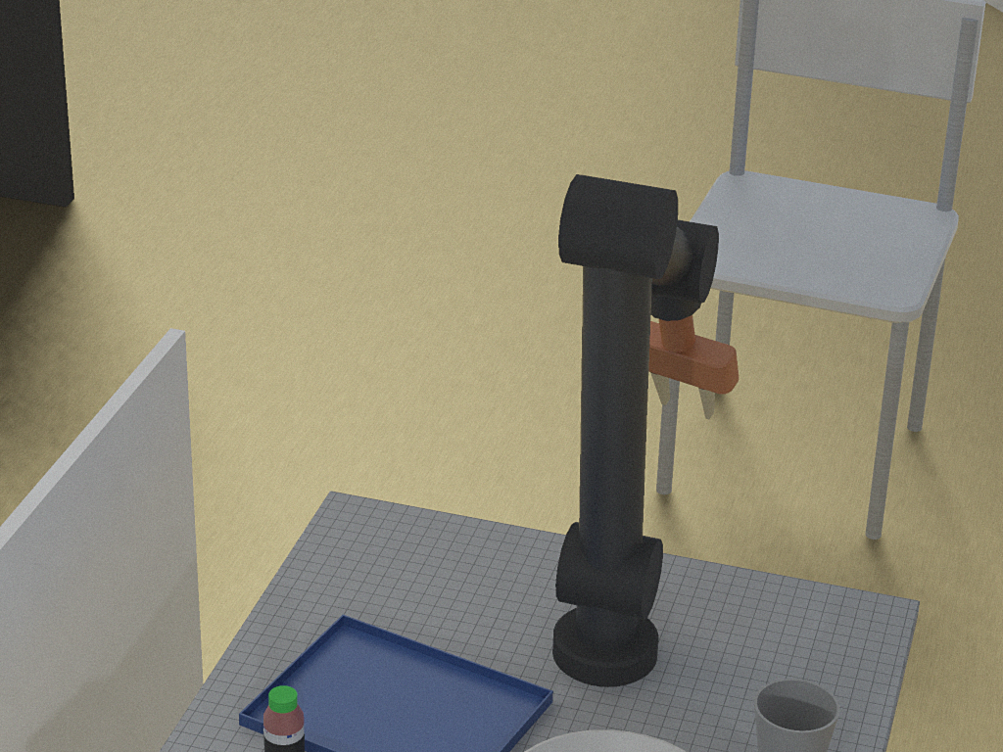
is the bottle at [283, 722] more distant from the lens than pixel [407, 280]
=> no
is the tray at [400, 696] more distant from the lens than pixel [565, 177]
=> no
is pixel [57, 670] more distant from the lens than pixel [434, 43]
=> no
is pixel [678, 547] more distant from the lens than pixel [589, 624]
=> yes
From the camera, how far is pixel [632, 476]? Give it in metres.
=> 2.51
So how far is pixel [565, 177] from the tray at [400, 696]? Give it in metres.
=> 2.79
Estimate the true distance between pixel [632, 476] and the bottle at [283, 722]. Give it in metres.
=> 0.45
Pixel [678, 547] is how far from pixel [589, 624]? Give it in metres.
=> 1.40
